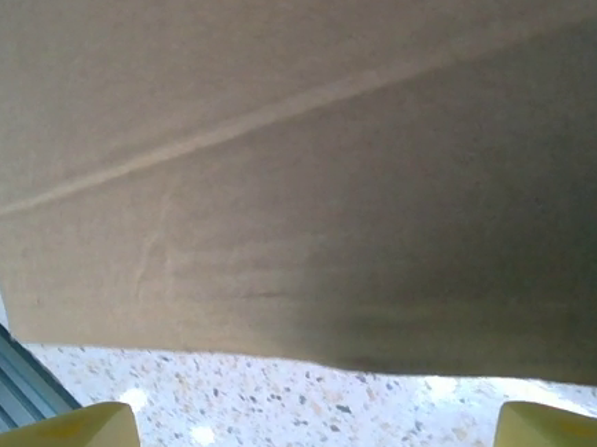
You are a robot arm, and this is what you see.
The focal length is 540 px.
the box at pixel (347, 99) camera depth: 0.161 meters
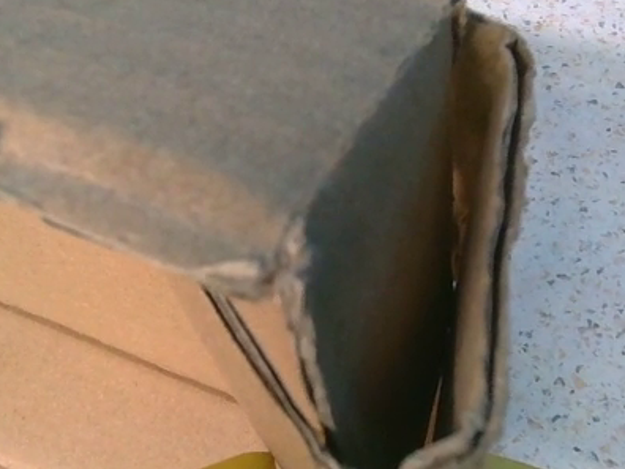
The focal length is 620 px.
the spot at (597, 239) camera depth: 0.227 meters
